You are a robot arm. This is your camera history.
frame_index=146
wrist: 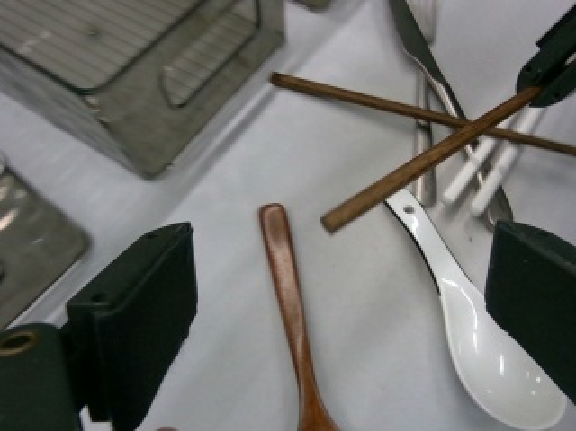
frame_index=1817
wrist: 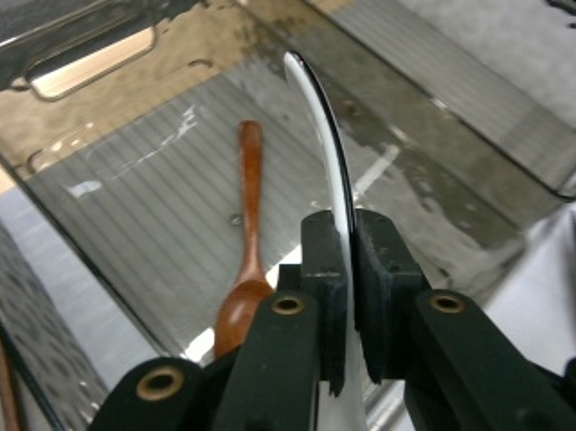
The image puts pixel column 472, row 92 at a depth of 31.8 centimeters.
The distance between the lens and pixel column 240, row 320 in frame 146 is 20.3 centimeters.
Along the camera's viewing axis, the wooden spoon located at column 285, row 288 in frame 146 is 20.3 centimeters out.
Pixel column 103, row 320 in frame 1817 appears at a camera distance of 22.4 centimeters.
